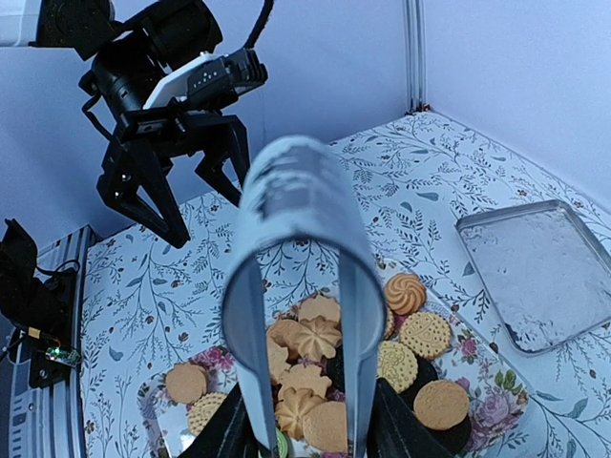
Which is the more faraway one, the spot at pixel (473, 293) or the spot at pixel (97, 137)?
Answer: The spot at pixel (97, 137)
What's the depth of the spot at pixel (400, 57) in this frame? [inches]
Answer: Approximately 23.6 in
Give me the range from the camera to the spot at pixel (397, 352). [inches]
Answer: Approximately 9.7 in
